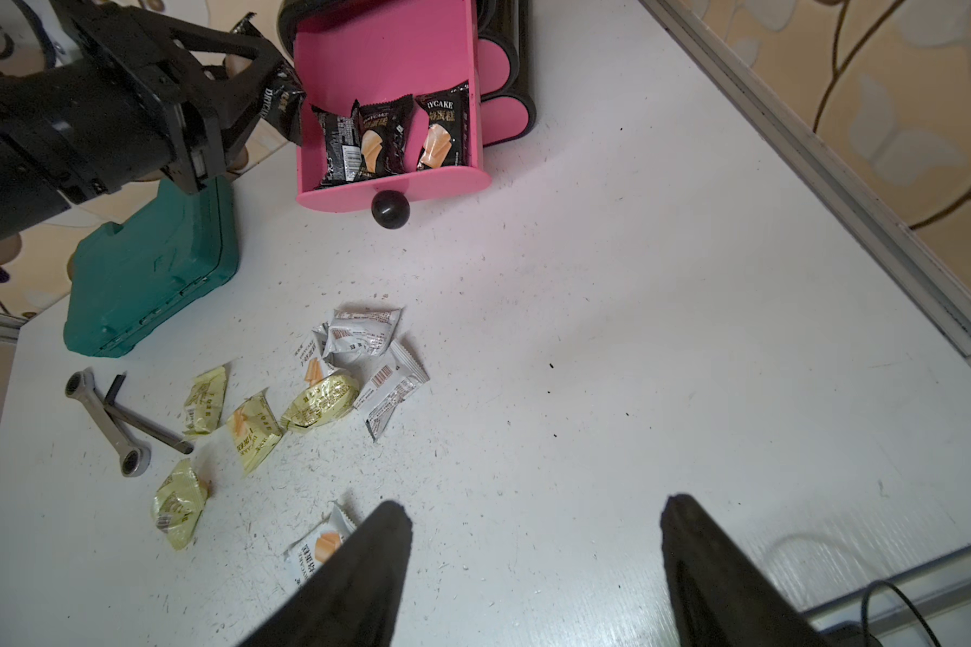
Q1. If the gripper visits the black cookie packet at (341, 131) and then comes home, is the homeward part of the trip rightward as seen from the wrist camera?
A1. yes

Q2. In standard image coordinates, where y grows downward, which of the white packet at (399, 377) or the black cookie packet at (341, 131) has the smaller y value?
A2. the black cookie packet

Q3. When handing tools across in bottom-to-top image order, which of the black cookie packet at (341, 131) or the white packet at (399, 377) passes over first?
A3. the white packet

